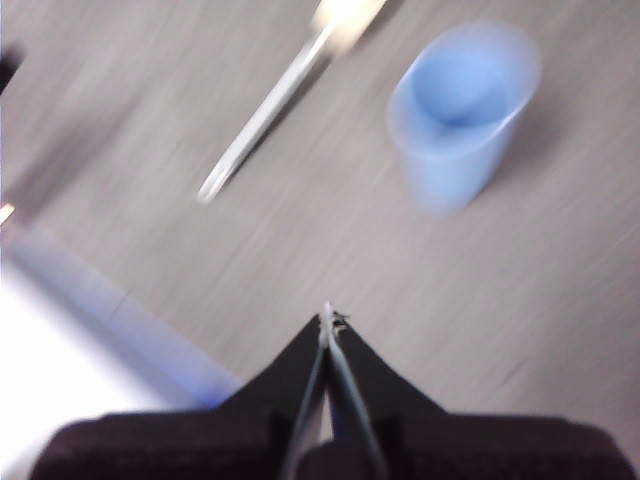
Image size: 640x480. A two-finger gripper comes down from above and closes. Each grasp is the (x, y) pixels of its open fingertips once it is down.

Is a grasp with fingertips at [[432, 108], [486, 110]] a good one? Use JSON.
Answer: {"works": false, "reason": "too_narrow"}

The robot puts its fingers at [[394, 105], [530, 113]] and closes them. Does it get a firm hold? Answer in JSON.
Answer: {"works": true}

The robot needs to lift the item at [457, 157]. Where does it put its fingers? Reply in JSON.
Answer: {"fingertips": [[391, 115], [530, 113]]}

